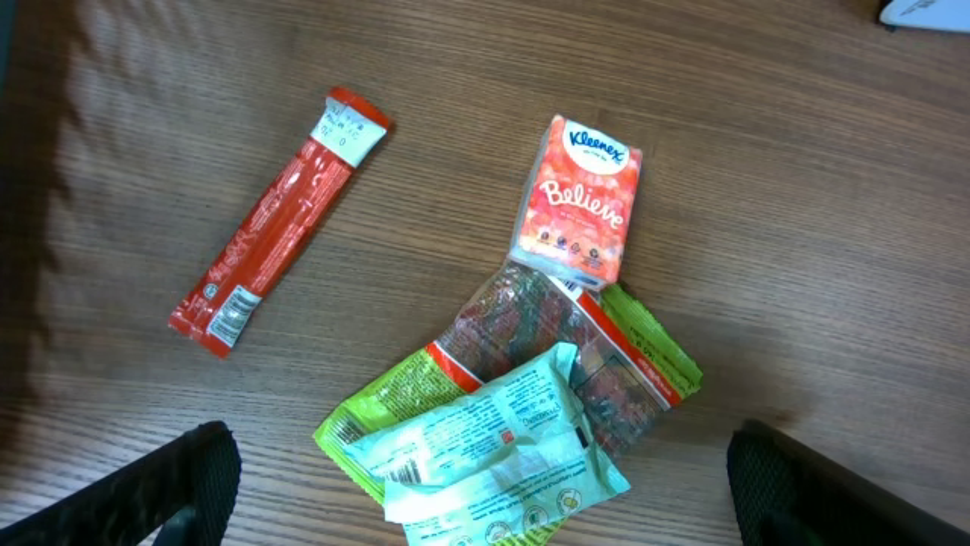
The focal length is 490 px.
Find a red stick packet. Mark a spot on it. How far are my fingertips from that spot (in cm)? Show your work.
Where the fingertips would meet: pixel (482, 448), depth: about 9.5 cm
Red stick packet: pixel (209, 316), depth: about 25.1 cm
Ahead = object depth - fingertip depth = 25.1 - 9.5 = 15.6 cm
Right of the fingertips: about -14.1 cm
Down from the fingertips: about -1.2 cm
Total distance = sqrt(ahead^2 + right^2 + down^2) = sqrt(15.6^2 + (-14.1)^2 + (-1.2)^2) = 21.1 cm
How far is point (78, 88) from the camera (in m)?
0.239
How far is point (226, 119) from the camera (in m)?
0.249
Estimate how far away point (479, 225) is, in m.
0.270
